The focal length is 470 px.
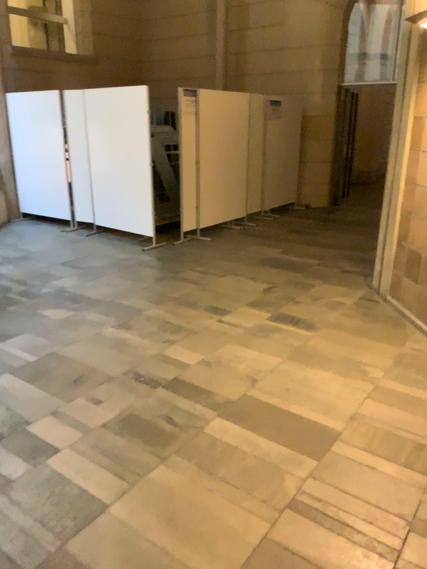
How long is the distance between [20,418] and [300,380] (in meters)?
1.65

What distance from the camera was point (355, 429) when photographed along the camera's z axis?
8.15 ft

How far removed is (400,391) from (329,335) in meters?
0.82

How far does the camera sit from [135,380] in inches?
115

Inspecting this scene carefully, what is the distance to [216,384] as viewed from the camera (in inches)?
114

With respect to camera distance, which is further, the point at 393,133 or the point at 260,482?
the point at 393,133

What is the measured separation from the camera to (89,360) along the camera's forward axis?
10.4 ft

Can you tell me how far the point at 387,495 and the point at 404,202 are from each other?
2629mm

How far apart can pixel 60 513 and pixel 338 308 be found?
282 centimetres

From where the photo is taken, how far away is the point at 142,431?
8.02 feet

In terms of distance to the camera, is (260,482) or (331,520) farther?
(260,482)

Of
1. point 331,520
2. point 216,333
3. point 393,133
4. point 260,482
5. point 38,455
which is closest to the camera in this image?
point 331,520

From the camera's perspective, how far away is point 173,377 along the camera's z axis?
295 cm

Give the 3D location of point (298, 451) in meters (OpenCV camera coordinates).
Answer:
(0.42, 0.85, 2.31)

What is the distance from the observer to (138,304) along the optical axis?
4.11 m

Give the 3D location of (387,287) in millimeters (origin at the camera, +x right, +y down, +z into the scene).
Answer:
(1578, 77, 4246)

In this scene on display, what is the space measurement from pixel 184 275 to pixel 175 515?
3.12 meters

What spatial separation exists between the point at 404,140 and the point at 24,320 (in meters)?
3.44

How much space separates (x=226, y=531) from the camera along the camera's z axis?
6.09 feet

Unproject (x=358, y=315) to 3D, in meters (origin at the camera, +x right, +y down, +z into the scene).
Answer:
(1.22, 0.31, 3.92)

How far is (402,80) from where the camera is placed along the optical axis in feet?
12.6

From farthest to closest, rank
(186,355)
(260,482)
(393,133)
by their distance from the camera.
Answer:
(393,133)
(186,355)
(260,482)
